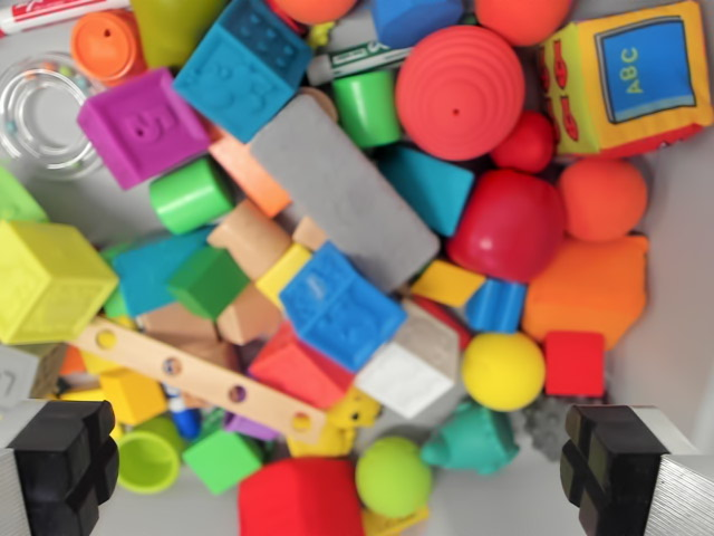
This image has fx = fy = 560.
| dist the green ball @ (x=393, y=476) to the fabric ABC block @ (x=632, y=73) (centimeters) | 32 |
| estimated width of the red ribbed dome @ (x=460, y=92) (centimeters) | 8 |
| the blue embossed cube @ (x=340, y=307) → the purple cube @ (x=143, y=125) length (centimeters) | 16 |
